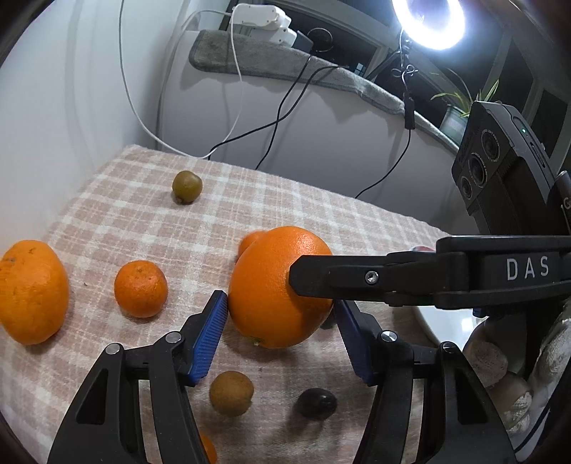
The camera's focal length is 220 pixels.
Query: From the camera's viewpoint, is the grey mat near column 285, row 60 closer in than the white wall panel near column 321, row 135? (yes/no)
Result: yes
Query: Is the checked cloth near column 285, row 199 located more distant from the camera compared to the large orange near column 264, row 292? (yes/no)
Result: yes
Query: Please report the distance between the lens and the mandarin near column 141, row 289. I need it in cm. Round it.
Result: It's about 11 centimetres away.
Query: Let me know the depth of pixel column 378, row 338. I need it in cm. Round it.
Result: Looks like 7 centimetres.
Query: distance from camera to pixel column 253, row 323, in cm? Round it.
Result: 10 centimetres from the camera.
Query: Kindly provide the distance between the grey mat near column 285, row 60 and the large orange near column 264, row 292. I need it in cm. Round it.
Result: Just about 39 centimetres.
